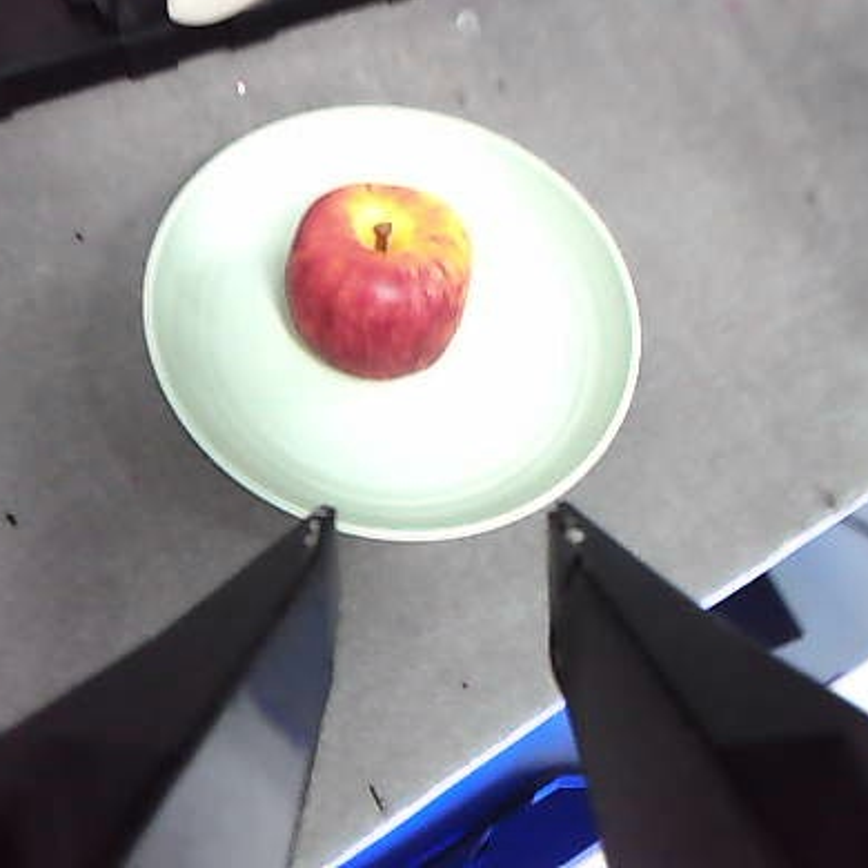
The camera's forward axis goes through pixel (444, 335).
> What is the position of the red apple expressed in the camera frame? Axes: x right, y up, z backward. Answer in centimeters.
(-2.3, 2.8, -35.7)
